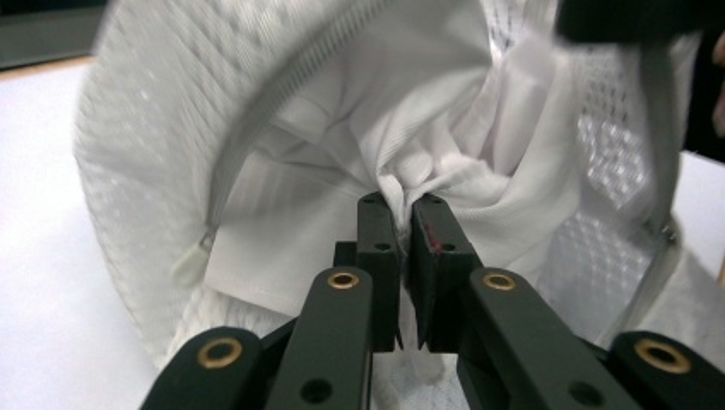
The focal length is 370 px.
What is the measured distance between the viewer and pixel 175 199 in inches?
4.74

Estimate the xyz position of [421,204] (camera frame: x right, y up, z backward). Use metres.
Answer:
(0.016, 0.000, -0.101)

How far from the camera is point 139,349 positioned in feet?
0.510

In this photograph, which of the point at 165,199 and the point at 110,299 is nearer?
the point at 165,199

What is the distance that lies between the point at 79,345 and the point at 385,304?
5.92 inches

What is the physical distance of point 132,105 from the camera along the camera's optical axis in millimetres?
108

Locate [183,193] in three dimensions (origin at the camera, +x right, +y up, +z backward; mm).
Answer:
(-58, 4, -119)

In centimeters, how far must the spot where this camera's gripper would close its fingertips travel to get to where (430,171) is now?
2.1

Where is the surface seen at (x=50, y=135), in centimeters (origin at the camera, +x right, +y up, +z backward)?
(-22.5, 5.0, -26.5)

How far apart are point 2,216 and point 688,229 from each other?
0.415 m

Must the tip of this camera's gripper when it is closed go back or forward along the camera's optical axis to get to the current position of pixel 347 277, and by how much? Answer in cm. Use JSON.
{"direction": "back", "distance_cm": 4.1}

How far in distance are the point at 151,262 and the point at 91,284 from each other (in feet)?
0.257

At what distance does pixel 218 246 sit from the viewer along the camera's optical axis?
0.131m

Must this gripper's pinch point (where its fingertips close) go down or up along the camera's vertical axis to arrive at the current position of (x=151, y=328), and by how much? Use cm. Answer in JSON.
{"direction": "down", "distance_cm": 3.6}

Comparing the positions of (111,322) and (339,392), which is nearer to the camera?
(339,392)

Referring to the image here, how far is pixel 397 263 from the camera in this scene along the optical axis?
0.262 feet

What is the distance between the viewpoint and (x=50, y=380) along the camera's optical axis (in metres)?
0.145

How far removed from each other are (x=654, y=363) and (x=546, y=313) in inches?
0.60

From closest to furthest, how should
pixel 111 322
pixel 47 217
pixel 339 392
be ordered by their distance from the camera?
1. pixel 339 392
2. pixel 111 322
3. pixel 47 217

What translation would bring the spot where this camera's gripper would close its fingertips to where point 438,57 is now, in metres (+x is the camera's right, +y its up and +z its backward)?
(0.013, 0.051, 0.005)

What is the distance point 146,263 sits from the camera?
0.127 meters

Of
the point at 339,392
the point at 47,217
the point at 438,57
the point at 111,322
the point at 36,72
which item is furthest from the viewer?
the point at 36,72

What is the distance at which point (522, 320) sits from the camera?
6.1cm

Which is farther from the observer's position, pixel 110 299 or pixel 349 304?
pixel 110 299

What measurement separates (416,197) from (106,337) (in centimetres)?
14.8

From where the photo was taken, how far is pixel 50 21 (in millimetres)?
1242

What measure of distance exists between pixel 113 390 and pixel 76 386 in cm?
1.6
